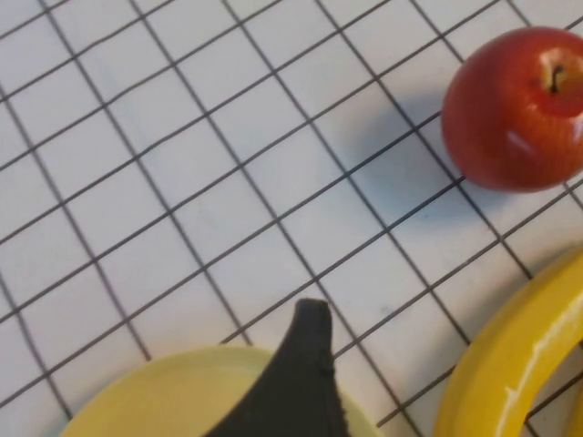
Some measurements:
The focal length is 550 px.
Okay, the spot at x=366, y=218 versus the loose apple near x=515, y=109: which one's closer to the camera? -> The loose apple near x=515, y=109
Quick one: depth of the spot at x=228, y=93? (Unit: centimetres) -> 33.9 centimetres
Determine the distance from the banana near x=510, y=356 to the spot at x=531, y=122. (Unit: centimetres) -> 10.7 centimetres
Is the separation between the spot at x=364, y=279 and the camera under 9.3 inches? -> Nope
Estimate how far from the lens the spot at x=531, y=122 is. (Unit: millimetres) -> 244 millimetres
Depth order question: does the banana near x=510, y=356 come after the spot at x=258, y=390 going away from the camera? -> Yep
